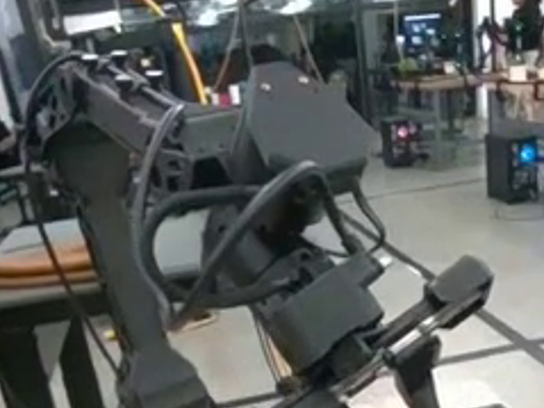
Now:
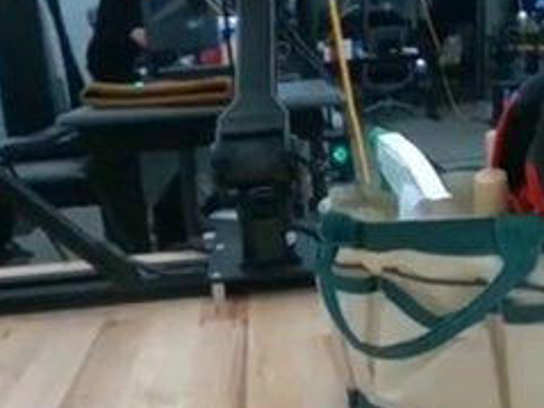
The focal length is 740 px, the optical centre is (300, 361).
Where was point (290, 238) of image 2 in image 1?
out of view
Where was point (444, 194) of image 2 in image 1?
out of view
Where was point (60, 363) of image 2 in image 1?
out of view
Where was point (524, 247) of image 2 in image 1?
out of view
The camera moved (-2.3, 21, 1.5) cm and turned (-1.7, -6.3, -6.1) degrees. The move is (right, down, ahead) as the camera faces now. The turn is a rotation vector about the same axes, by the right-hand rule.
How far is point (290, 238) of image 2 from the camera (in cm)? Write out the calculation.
In image 1: out of view, so can't triangulate
Estimated depth: about 74.6 cm
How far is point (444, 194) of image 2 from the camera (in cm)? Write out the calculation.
In image 1: out of view, so can't triangulate
Estimated depth: about 41.7 cm
